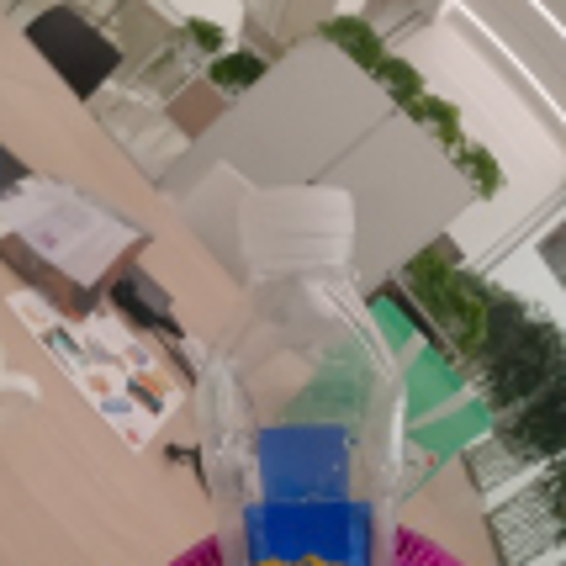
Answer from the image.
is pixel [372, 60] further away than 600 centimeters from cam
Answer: Nope
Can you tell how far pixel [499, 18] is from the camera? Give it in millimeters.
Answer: ~5516 millimeters
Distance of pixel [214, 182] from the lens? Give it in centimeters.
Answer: ~107.8 centimeters
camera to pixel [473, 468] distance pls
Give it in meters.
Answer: ~3.532 meters
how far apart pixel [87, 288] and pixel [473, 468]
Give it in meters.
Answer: ~3.891 meters
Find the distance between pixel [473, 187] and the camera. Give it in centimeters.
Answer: ~271.1 centimeters
